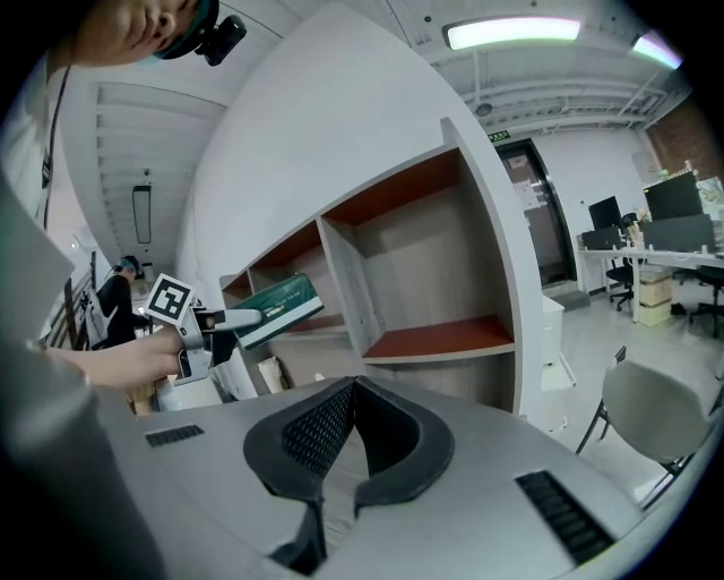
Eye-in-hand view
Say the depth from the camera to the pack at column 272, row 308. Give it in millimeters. ~275 millimeters
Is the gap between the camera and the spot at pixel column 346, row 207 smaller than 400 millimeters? Yes
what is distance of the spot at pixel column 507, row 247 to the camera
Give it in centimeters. ~16.7 centimeters
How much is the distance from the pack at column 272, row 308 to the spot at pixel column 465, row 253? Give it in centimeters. ~37.4 centimeters
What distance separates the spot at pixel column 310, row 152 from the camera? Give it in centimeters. ~42.6 centimeters
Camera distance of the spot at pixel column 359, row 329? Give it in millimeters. ~321 millimeters
